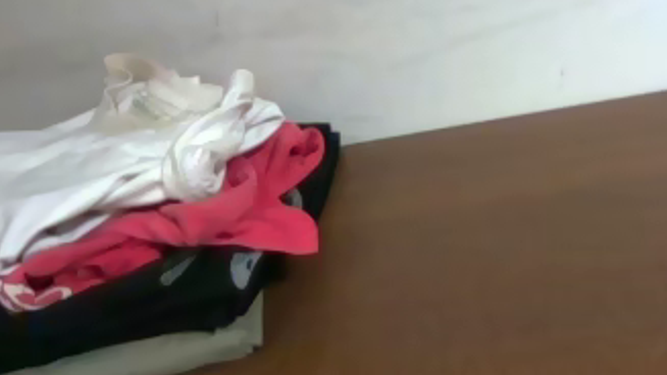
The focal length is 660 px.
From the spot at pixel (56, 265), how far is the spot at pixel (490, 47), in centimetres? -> I get 40.1 cm.
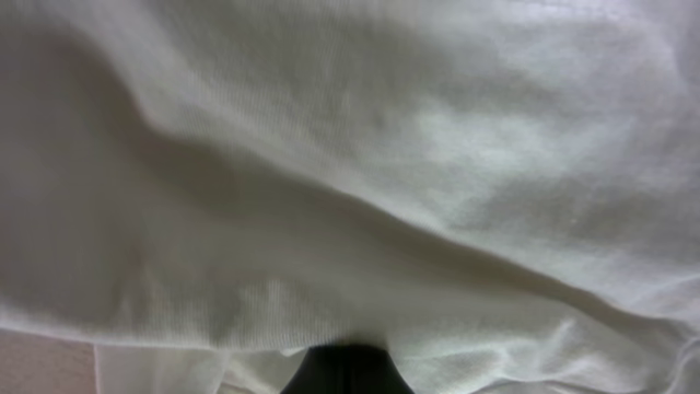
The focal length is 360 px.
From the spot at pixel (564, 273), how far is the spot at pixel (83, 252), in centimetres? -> I get 13.8 cm.
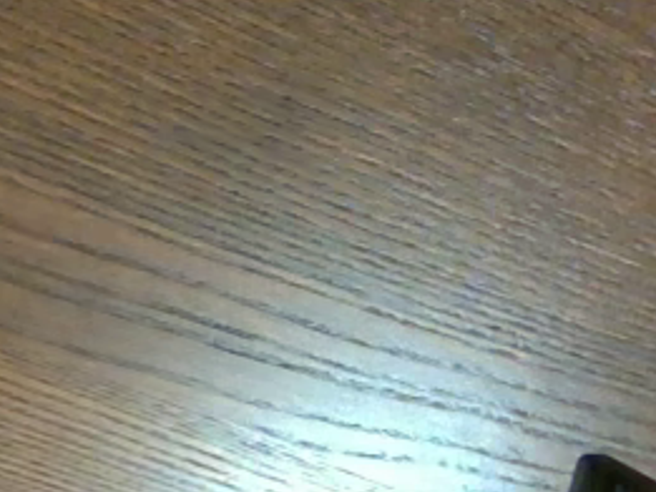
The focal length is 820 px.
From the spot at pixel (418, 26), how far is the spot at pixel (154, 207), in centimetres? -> I get 5.5 cm.
